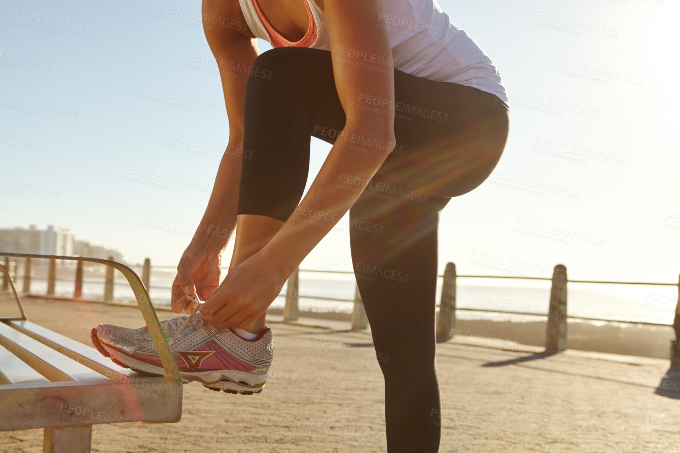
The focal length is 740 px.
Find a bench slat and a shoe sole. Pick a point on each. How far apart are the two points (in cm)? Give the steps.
Bench slat: at (74, 349), depth ≈ 117.7 cm
Shoe sole: at (203, 377), depth ≈ 101.9 cm
Difference across the image ≈ 23.4 cm
Depth difference = 117.7 - 101.9 = 15.8 cm
Distance = sqrt(difference across the image^2 + depth difference^2) = sqrt(23.4^2 + 15.8^2) = 28.2 cm
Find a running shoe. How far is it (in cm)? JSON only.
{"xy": [192, 353], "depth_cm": 101.2}
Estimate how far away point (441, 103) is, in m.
1.113
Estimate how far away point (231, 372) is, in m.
1.017
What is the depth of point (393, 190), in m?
1.202
